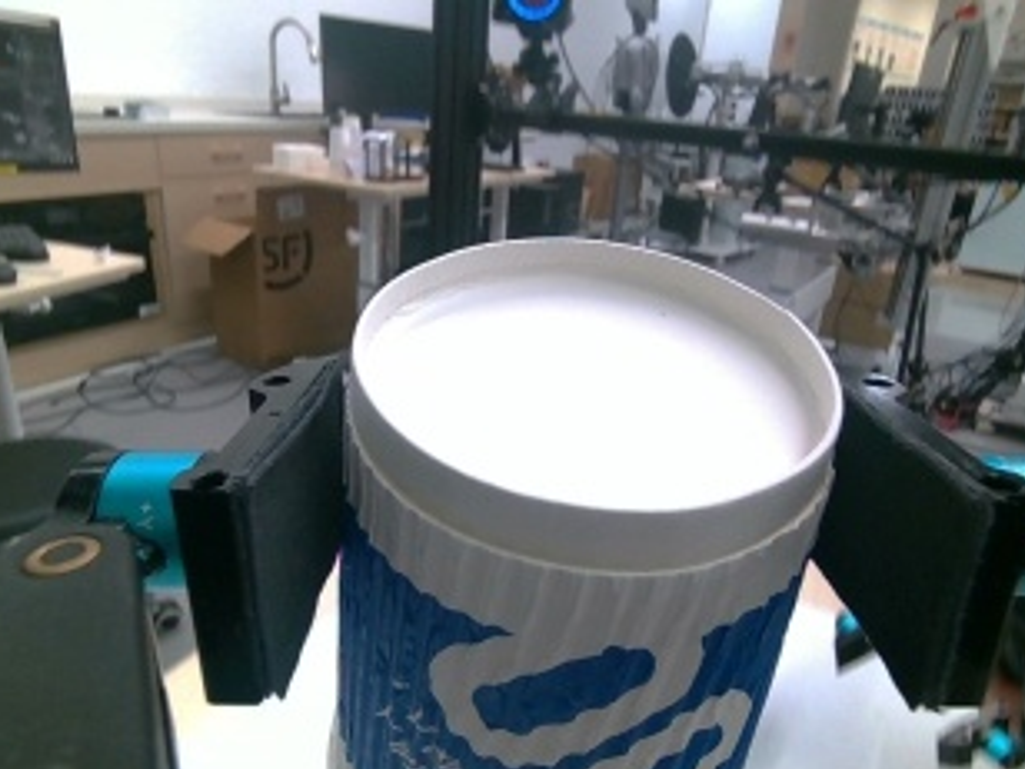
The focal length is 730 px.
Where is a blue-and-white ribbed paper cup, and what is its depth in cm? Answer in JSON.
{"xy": [594, 397], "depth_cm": 8.5}
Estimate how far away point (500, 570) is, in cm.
7.0
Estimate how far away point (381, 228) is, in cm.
229.4
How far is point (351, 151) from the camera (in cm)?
223.5
